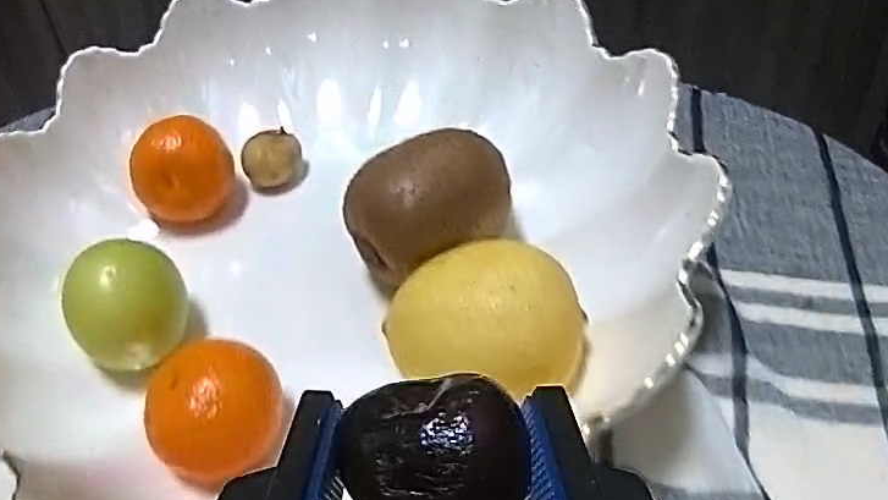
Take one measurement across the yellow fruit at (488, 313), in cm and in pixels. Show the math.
Physical span: about 5.9 cm
Edge pixels: (394, 298), (586, 330)
Apparent span = sqrt((586 - 394)^2 + (330 - 298)^2) = 195 px
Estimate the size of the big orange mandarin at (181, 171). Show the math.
Physical span: about 4.6 cm
Edge pixels: (150, 124), (211, 215)
Apparent span = sqrt((211 - 150)^2 + (215 - 124)^2) = 110 px
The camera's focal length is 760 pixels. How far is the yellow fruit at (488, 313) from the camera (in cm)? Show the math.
Depth = focal length * physical span / apparent span = 760 * 5.9 / 195 = 23.0 cm
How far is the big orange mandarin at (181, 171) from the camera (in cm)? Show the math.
Depth = focal length * physical span / apparent span = 760 * 4.6 / 110 = 31.8 cm
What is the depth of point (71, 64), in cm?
31.2
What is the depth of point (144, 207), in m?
0.322
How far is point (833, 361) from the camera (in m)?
0.251
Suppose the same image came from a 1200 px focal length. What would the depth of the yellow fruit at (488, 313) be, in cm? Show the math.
Depth = focal length * physical span / apparent span = 1200 * 5.9 / 195 = 36.3 cm
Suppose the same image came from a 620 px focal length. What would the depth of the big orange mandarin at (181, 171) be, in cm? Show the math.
Depth = focal length * physical span / apparent span = 620 * 4.6 / 110 = 25.9 cm
